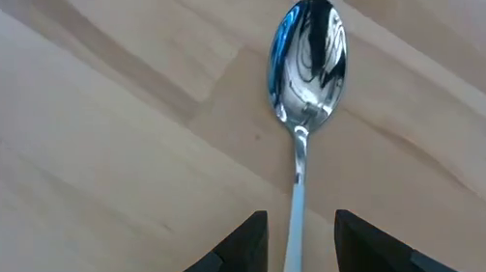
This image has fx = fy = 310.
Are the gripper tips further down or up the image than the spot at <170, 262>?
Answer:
up
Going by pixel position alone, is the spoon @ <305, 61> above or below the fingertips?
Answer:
above
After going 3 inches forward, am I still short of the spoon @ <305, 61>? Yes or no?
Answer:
no
